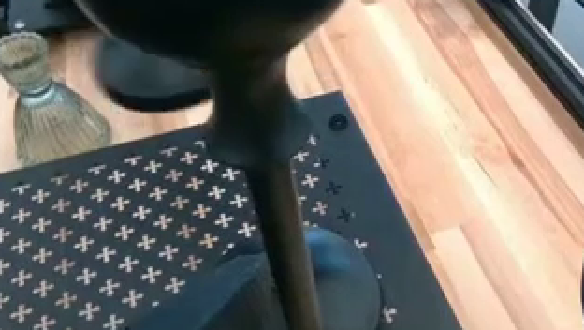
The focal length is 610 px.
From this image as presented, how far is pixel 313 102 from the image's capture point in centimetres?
30.9

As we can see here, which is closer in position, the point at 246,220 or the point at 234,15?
the point at 234,15

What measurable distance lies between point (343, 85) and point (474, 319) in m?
0.235

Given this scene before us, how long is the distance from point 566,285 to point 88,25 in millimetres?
468

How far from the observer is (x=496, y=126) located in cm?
46.9

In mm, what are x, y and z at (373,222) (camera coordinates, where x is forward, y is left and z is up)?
(254, -35, -24)

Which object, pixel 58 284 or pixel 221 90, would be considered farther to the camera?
pixel 58 284

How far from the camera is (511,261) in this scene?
0.387 m

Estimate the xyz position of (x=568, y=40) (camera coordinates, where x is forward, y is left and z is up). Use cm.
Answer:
(186.4, -89.3, 40.3)

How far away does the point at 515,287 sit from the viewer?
374mm

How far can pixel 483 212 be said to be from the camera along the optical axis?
1.362 feet

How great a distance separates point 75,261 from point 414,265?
135 millimetres

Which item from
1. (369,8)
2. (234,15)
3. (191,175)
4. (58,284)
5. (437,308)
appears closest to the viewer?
(234,15)

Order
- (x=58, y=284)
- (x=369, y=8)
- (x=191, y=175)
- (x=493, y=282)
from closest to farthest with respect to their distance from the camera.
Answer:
(x=58, y=284), (x=191, y=175), (x=493, y=282), (x=369, y=8)

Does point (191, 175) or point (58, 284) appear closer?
point (58, 284)

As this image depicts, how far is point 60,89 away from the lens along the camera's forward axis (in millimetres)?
473

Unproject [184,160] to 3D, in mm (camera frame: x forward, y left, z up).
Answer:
(285, 47, 2)

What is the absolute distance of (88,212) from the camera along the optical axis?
27.2cm

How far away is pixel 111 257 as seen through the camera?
256 mm

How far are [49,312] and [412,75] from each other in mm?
362

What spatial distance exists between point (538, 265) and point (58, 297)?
286 millimetres

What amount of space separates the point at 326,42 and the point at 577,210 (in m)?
0.270

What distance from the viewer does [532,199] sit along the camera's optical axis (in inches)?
16.45
